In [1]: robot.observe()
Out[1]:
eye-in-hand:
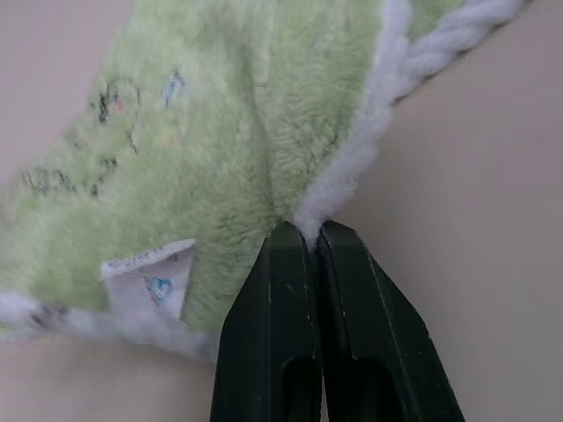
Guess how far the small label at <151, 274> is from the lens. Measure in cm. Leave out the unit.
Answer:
11.9
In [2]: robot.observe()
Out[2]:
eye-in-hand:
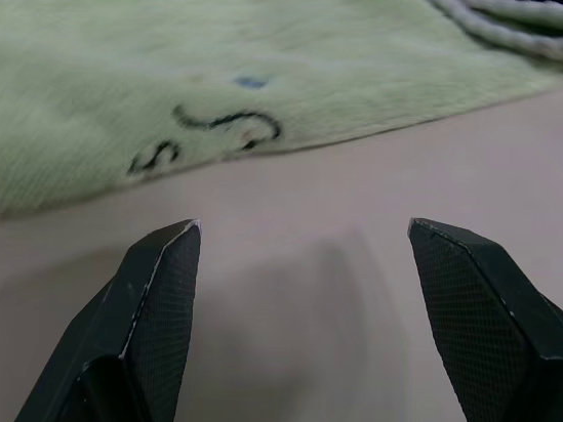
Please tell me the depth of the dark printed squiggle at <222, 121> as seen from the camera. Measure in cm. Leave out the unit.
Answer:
12.9
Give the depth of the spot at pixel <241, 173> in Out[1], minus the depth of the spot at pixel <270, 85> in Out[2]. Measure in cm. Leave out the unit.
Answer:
-3.3
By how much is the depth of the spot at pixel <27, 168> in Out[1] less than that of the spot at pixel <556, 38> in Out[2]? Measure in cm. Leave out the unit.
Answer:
3.3
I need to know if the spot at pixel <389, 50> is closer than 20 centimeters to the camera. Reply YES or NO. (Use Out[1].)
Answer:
YES
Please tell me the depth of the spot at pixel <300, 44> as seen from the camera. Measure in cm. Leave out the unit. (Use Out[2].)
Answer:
16.2
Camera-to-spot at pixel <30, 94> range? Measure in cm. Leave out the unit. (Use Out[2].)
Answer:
11.6
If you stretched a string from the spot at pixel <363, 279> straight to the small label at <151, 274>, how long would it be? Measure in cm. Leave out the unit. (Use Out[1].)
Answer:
7.1
